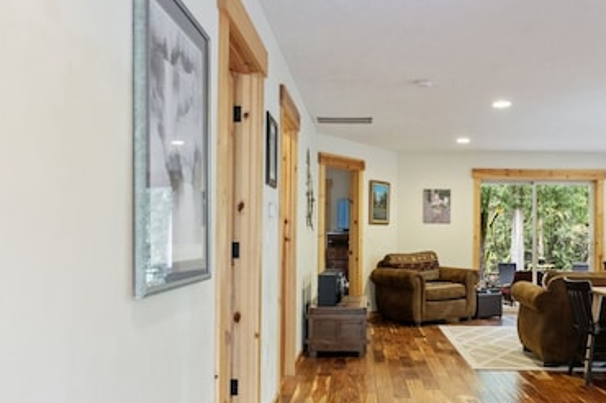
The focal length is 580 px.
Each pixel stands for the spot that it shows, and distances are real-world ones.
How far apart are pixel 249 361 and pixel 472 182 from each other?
638 centimetres

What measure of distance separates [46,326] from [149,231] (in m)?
0.46

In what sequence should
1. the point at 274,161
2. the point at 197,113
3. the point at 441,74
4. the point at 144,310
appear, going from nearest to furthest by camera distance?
the point at 144,310 → the point at 197,113 → the point at 274,161 → the point at 441,74

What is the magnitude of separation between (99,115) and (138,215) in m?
0.27

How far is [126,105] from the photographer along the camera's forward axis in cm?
144

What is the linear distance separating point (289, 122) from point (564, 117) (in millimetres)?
3209

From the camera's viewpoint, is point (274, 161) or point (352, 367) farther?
point (352, 367)

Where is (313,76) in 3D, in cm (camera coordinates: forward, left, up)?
(457, -10, 97)

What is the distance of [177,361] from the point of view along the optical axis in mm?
1818

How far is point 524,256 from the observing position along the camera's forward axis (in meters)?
9.06

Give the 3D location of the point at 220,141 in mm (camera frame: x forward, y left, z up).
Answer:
(2276, 306, 225)

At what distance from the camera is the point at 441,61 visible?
4.06 meters

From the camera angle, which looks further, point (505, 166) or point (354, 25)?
point (505, 166)

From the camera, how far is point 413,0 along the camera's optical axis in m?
3.02

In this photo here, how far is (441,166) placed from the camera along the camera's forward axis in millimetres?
8688

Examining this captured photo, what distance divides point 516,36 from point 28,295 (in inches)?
128

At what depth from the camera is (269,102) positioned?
357 cm

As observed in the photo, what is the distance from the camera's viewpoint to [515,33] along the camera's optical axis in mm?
3447

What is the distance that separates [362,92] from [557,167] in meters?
4.92

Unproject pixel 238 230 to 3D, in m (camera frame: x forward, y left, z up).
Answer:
(3.14, 0.33, -0.15)

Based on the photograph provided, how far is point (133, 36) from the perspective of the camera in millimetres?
1468

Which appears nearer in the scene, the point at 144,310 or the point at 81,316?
the point at 81,316

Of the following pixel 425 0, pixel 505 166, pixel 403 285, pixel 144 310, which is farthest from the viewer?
pixel 505 166
